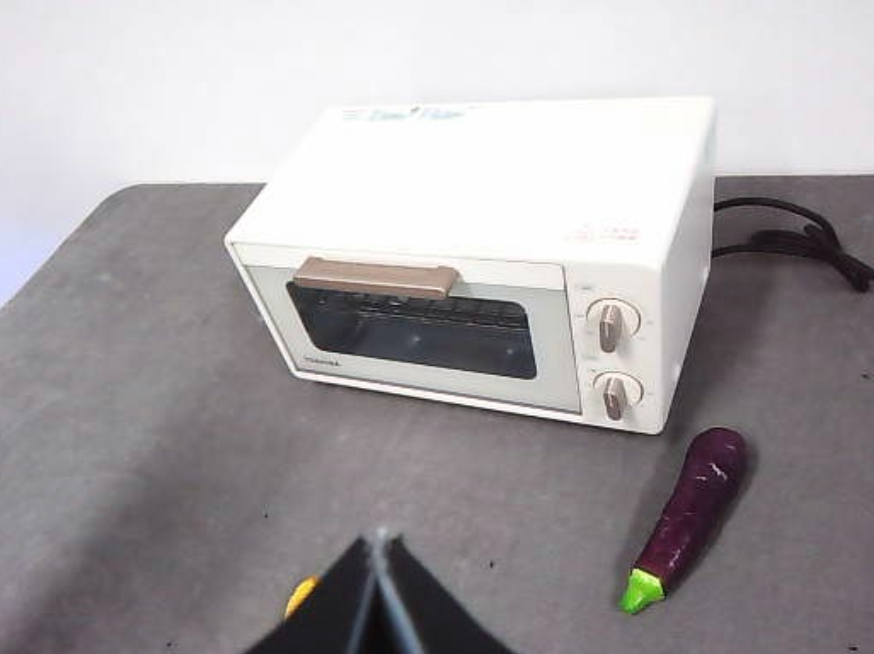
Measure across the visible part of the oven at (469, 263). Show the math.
Physical span ≈ 26.8 cm
Endpoints: (469, 104), (469, 406)
Span in pixels = 406 − 104 = 302 px
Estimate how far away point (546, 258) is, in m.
0.530
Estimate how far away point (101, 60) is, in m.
1.031
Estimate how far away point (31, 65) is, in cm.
108.1
